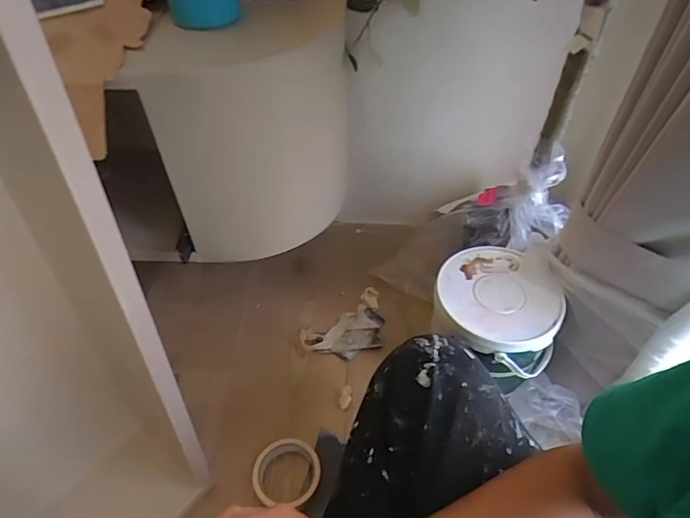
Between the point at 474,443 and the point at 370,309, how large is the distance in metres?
0.41

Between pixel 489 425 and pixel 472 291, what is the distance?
0.20m

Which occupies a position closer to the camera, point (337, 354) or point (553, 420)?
point (553, 420)

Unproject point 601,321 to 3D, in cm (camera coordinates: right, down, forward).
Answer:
(33.3, 8.1, 59.1)

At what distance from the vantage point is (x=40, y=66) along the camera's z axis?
0.26m

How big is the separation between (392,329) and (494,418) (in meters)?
0.35

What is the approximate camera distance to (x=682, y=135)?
37.1 centimetres

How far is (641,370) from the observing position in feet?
1.87

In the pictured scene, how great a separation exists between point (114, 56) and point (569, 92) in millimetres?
573

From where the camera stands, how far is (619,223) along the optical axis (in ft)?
1.63

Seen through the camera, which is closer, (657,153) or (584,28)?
(657,153)

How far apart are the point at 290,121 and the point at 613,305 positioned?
1.746 feet

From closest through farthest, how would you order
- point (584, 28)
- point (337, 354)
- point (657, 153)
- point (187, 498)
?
point (657, 153) → point (584, 28) → point (187, 498) → point (337, 354)

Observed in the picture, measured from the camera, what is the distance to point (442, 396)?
513mm

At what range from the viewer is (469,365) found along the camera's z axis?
541 mm

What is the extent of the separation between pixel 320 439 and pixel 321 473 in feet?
0.17

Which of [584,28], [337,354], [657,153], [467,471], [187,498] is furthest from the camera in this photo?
[337,354]

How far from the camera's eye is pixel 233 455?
765mm

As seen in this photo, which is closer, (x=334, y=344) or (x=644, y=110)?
(x=644, y=110)

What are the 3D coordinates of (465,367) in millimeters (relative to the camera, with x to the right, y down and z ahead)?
(141, 127, 536)

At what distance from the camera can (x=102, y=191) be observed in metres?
0.32

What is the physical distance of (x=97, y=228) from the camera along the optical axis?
0.34 m

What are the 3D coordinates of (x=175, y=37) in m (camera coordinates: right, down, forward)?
(-0.214, -0.280, 0.578)
